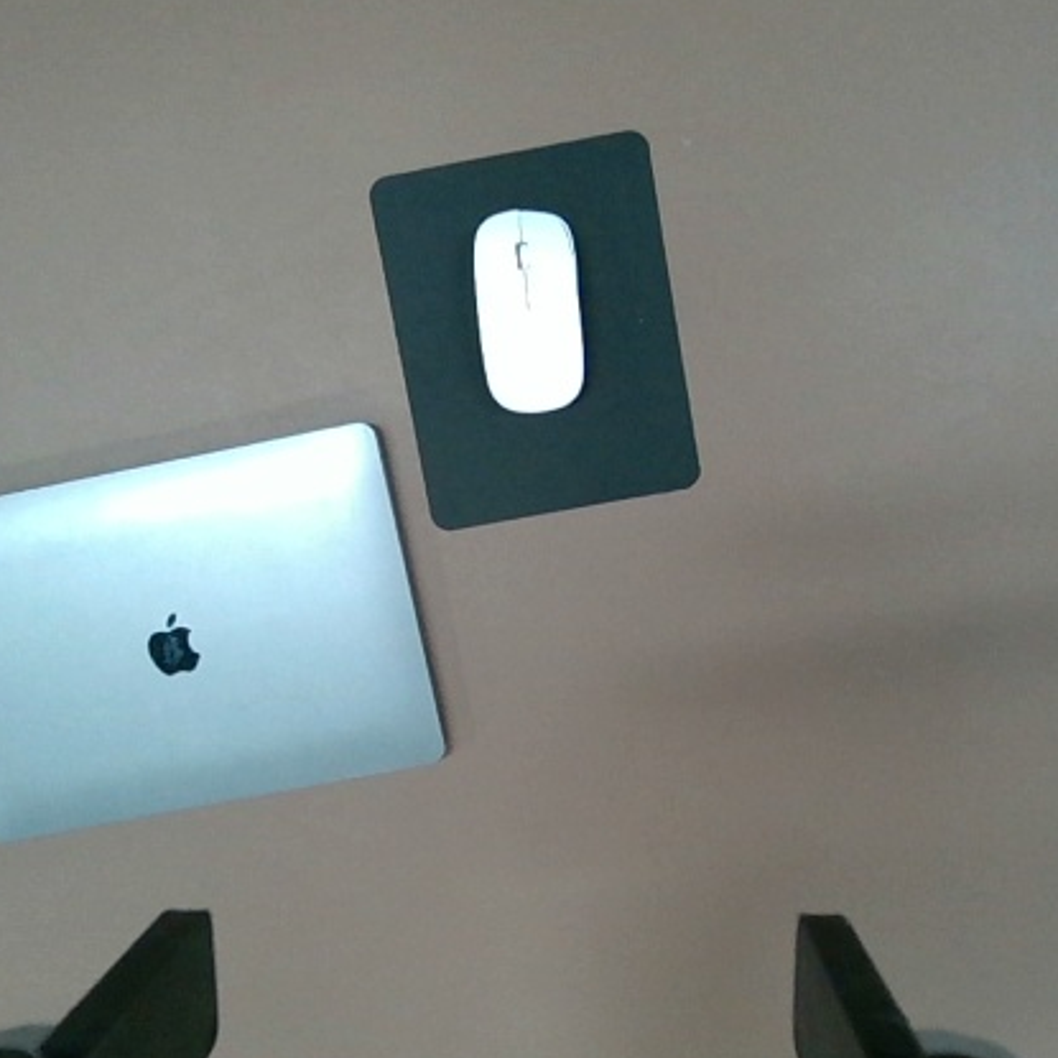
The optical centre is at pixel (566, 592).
(1) What is the position of the mouse in centimetres, measured from the camera along the axes x right, y up, z backward?
Solution: (-2.2, 17.0, -54.9)
(2) Where would the laptop be in the camera's coordinate system (x right, y up, z backward)? Give x, y, z in centimetres.
Solution: (-23.4, -2.5, -60.0)
